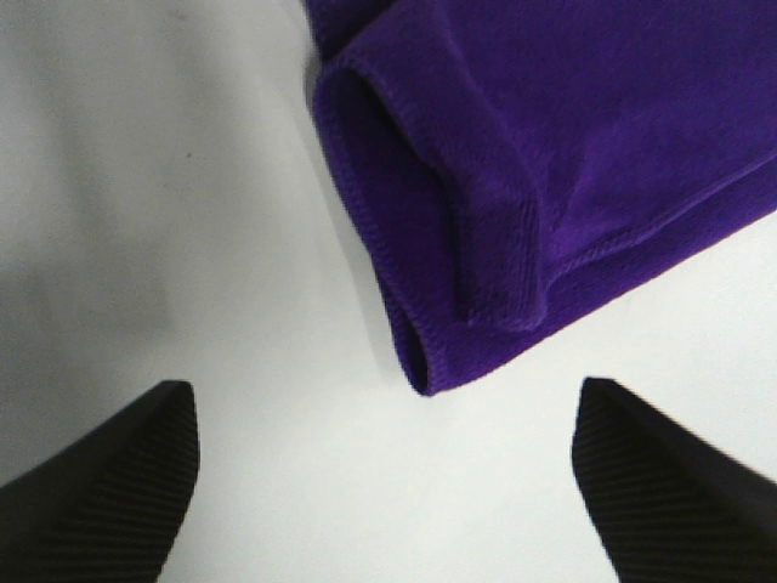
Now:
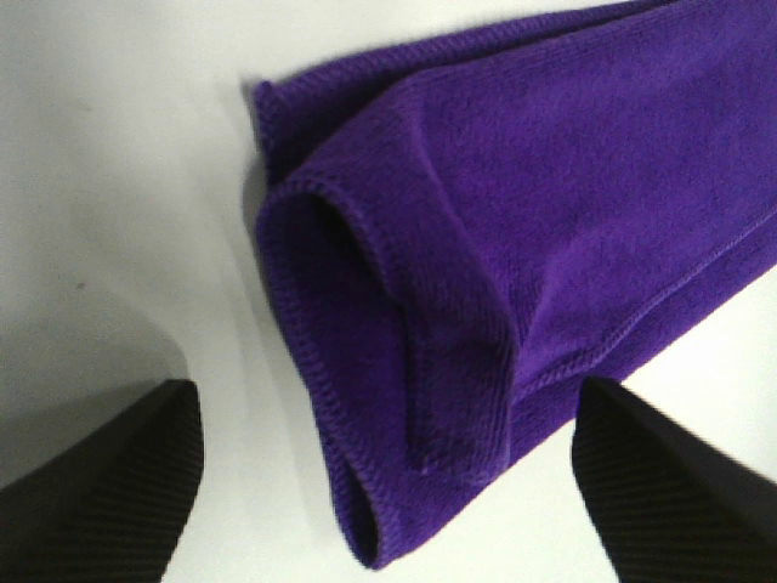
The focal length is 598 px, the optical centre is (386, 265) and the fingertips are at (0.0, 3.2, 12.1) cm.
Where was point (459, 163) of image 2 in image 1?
[494, 48]
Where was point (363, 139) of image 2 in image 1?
[390, 22]
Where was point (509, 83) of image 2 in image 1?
out of view
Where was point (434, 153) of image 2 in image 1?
[461, 36]
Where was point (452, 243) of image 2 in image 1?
[470, 109]
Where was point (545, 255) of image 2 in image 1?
[583, 134]
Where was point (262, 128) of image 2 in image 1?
[315, 25]
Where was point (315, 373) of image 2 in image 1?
[370, 232]
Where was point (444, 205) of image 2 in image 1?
[465, 77]
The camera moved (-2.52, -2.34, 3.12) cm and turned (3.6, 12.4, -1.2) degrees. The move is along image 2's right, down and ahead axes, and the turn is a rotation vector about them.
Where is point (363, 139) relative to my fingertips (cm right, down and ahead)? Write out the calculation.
In image 1: (390, 22)
Lens distortion: small
Without the rotation = (390, 22) rotated by (-3.6, -12.4, 1.2) degrees = (265, 59)
Shift in x = 265 − 363 = -98 px
Pixels from centre = 265 − 386 = -121 px
Depth = (focal length × move right − pixels from centre × move ahead) / shift = (598 × (-2.52) − (-121) × 3.12) / (-98) = (-1506.96 − (-377.52)) / (-98) = -1129.44 / (-98) = 11.5 cm
Right of the camera = (x − centre x) × depth / focal length = (363 − 386) × 11.5 / 598 = -0.4 cm
Down from the camera = (y − centre y) × depth / focal length = (139 − 265) × 11.5 / 598 = -2.4 cm
From the fingertips = (right, down, depth) − fingertips = (-0.4, -2.4, 11.5) − (0.0, 3.2, 12.1) = (-0.4, -5.6, -0.6) cm
Between the fingers? no
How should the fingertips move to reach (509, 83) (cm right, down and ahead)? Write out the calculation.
In image 1: out of view, so can't triangulate
Depth by eye ≈ 14.4 cm
Right of the camera = (x − centre x) × depth / focal length = (509 − 386) × 14.4 / 598 = 3.0 cm
Down from the camera = (y − centre y) × depth / focal length = (83 − 265) × 14.4 / 598 = -4.4 cm
From the fingertips = (right, down, depth) − fingertips = (3.0, -4.4, 14.4) − (0.0, 3.2, 12.1) = (3.0, -7.6, 2.3) cm
Between the fingers? no
